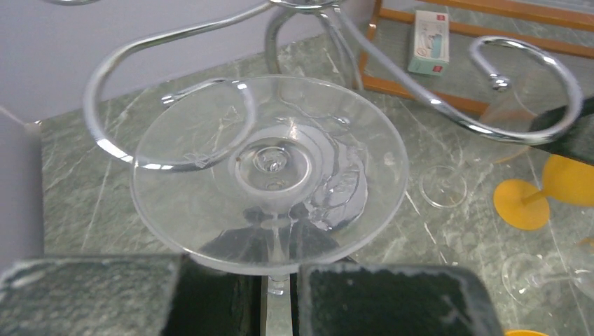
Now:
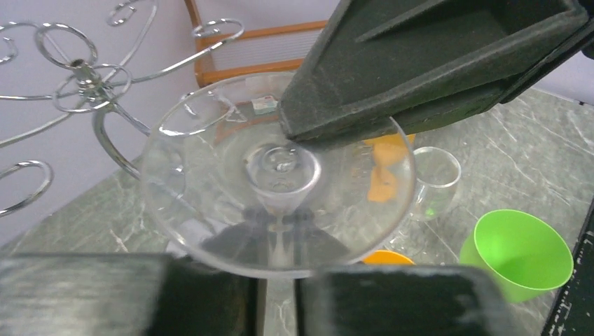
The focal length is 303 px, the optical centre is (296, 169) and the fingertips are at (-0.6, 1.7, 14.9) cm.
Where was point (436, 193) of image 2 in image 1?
out of view
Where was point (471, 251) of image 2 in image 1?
out of view
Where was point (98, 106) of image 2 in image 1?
[302, 7]
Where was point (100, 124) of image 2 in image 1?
[281, 22]
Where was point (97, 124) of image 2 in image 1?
[278, 20]
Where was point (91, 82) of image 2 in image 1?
out of view
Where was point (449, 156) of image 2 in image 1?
out of view
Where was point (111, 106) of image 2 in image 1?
[316, 11]
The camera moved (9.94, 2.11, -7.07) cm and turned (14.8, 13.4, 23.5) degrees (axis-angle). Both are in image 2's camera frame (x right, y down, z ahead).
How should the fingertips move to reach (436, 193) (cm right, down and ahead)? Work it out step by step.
Match in image 1: out of view, so can't triangulate
Depth by eye: about 33.0 cm
Right of the camera = (x - centre x) * depth / focal length = (436 - 296) * 33.0 / 303 = 15.2 cm
Down from the camera = (y - centre y) * depth / focal length = (193 - 169) * 33.0 / 303 = 2.6 cm
From the fingertips = (right, down, depth) - fingertips = (15.2, 2.6, 33.0) - (-0.6, 1.7, 14.9) = (15.8, 0.9, 18.1) cm
Between the fingers? no
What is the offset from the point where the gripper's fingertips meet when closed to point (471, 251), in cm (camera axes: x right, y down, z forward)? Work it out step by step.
Match in image 1: out of view, so can't triangulate
Depth by eye: about 30.0 cm
Right of the camera: about 17.6 cm
Down from the camera: about 8.2 cm
From the fingertips = (right, down, depth) - fingertips = (17.6, 8.2, 30.0) - (-0.6, 1.7, 14.9) = (18.2, 6.5, 15.1) cm
Between the fingers? no
